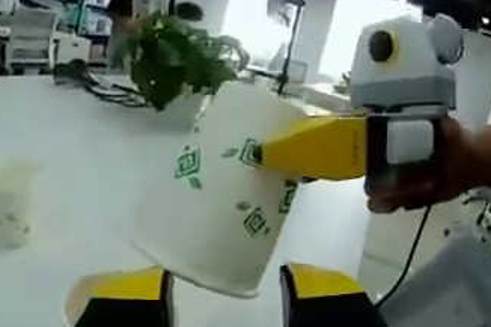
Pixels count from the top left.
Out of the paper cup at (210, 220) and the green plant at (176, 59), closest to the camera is the paper cup.
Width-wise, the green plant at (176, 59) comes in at 29.6 centimeters.
